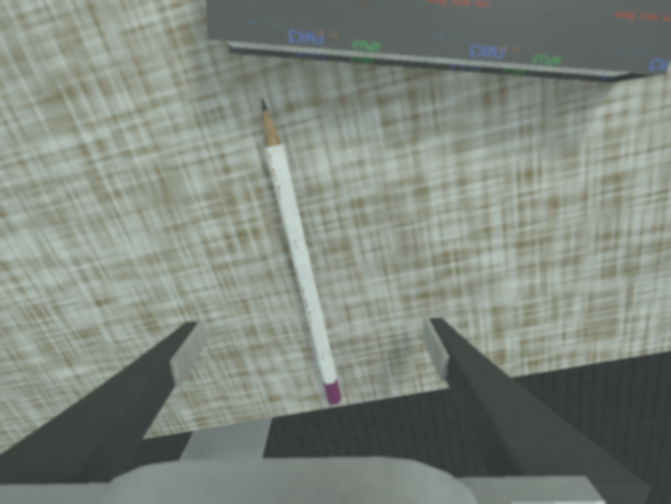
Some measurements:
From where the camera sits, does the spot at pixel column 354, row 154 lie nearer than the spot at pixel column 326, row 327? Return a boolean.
True

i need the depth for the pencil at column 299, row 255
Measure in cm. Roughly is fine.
13

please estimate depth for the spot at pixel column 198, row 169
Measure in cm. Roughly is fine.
13

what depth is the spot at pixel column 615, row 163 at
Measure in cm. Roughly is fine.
13

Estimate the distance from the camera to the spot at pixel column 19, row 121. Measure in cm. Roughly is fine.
12

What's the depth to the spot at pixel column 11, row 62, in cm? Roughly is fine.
12

